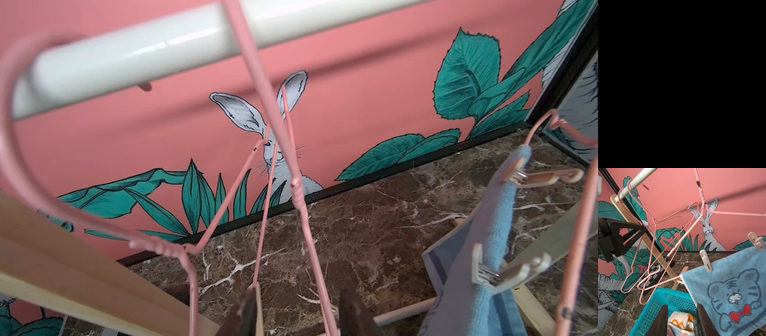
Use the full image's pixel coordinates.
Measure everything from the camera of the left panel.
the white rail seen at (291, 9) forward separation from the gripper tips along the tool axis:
1.2 centimetres
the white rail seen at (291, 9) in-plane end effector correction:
left by 0.1 centimetres and up by 9.3 centimetres
